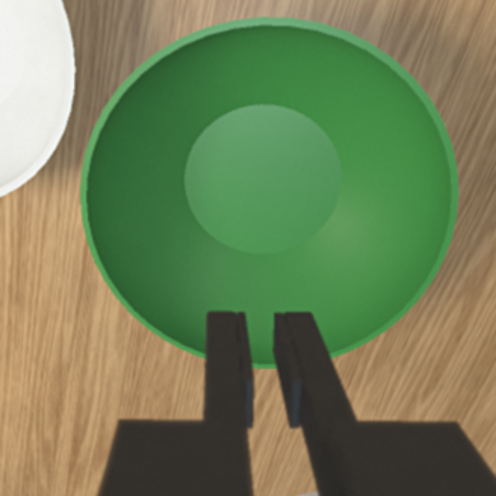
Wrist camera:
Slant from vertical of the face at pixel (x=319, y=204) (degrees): 90°
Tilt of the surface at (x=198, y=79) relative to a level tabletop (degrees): 48°
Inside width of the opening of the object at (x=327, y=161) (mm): 140mm
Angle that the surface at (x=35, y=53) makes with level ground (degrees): 36°
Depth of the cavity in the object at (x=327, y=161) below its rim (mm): 43mm
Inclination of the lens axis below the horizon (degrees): 64°
